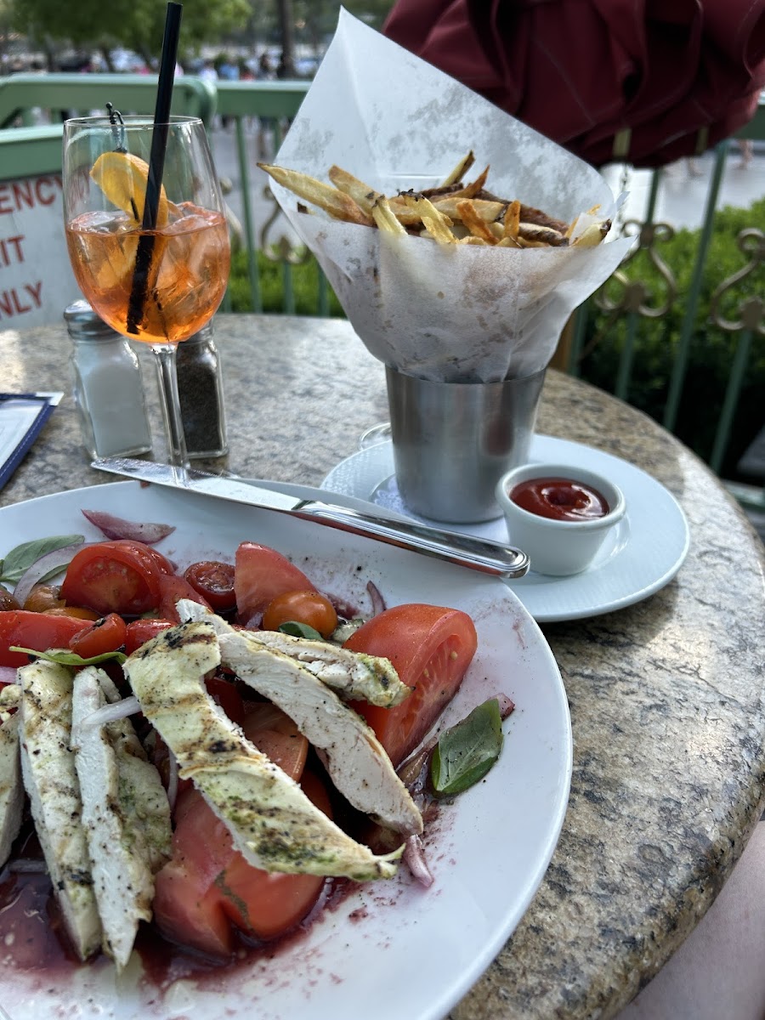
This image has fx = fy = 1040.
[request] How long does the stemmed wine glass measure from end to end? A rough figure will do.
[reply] 19 cm.
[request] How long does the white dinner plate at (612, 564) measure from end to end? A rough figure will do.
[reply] 20 cm.
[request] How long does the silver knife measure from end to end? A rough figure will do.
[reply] 22 cm.
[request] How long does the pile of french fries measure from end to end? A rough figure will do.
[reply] 19 cm.
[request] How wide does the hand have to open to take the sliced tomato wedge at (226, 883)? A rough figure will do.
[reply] 6 cm.
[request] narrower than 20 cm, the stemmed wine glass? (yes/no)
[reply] Yes.
